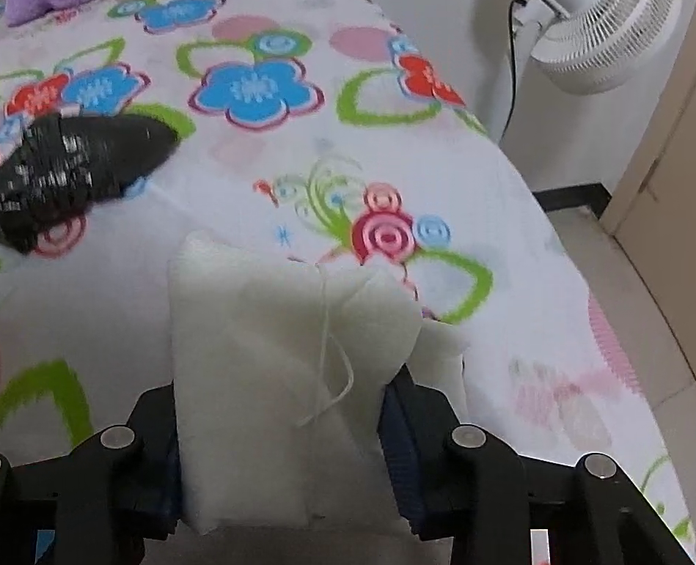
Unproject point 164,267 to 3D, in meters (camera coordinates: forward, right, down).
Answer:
(0.174, -0.074, -0.005)

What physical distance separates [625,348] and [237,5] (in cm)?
112.1

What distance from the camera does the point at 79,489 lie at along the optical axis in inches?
2.36

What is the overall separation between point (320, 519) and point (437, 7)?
0.752 meters

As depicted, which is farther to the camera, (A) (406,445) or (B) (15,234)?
(B) (15,234)

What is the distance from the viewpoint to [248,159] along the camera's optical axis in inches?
8.46

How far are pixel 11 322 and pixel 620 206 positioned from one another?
1368mm

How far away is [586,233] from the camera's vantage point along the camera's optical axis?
119.9 centimetres

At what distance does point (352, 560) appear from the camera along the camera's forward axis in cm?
12.0

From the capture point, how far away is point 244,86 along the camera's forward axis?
25.5cm

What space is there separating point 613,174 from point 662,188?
0.198 m

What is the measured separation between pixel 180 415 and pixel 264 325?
0.026 m

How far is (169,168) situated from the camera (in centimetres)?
20.8

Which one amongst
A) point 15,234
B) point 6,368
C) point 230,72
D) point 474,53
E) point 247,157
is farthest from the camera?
point 474,53

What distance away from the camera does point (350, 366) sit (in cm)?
9.8

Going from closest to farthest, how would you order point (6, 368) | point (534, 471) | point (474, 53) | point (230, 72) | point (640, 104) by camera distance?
1. point (534, 471)
2. point (6, 368)
3. point (230, 72)
4. point (474, 53)
5. point (640, 104)

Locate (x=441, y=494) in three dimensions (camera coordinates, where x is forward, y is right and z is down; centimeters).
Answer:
(7.3, 1.7, 3.8)

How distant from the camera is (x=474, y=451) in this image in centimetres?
7.8

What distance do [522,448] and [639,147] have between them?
120.0 centimetres

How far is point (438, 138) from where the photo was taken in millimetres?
234

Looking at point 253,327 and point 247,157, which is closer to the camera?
point 253,327

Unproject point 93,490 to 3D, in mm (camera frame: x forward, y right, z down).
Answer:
(61, -40, 36)
